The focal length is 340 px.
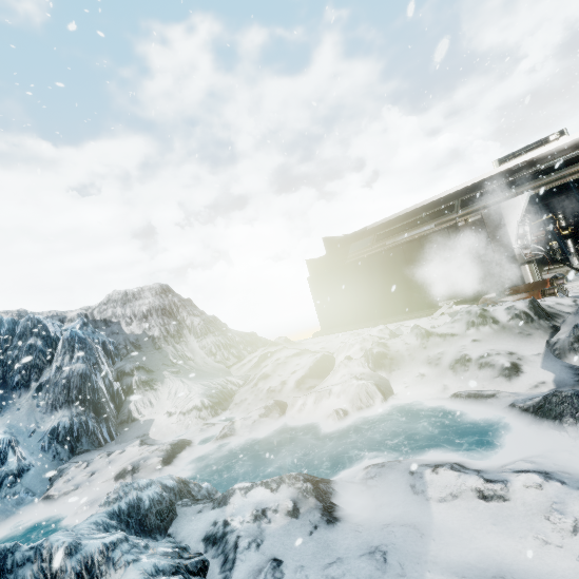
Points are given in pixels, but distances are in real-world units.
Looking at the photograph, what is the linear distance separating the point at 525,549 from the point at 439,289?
1049cm

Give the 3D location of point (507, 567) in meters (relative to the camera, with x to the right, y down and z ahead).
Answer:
(1.67, 2.13, 2.62)

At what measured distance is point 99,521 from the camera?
12.1 ft

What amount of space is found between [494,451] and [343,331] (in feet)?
33.6

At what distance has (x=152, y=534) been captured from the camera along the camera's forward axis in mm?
3811

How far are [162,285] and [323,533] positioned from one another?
15.9 metres

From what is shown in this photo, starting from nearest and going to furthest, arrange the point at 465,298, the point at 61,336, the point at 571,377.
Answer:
the point at 571,377
the point at 465,298
the point at 61,336

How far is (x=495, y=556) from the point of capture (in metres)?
2.76

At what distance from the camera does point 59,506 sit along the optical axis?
20.2 feet

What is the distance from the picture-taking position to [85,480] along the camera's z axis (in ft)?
22.3

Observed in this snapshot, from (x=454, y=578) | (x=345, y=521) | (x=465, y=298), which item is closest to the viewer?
(x=454, y=578)

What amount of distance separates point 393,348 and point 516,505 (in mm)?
5488

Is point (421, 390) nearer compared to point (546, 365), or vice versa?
point (546, 365)

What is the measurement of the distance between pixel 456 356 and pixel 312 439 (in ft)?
11.4

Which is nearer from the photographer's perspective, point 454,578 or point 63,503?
point 454,578

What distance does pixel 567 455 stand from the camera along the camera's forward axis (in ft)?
12.8

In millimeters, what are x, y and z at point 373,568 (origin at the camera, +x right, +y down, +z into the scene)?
(699, 2329, 2827)

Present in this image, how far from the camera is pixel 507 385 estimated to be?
5951 millimetres

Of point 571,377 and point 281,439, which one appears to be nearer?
point 571,377

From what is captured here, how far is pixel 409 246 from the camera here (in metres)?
12.9

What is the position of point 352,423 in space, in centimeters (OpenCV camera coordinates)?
(124, 264, 667)

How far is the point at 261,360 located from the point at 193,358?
3.56 metres

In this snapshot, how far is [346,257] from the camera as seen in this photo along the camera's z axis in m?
15.7
